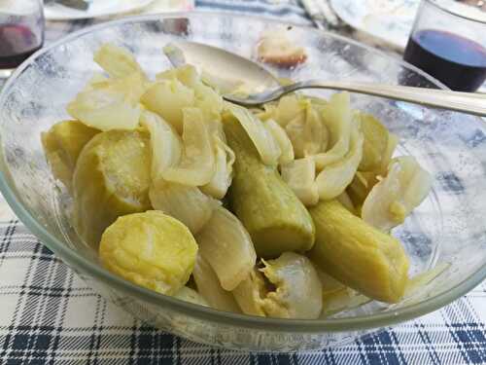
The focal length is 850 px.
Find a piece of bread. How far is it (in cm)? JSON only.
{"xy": [280, 50], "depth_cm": 68.4}
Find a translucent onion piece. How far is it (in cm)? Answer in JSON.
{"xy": [226, 248], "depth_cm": 44.9}
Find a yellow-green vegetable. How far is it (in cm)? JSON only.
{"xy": [265, 200], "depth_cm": 46.1}
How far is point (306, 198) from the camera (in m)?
0.486
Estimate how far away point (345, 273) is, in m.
0.456
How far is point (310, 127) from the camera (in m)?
0.538
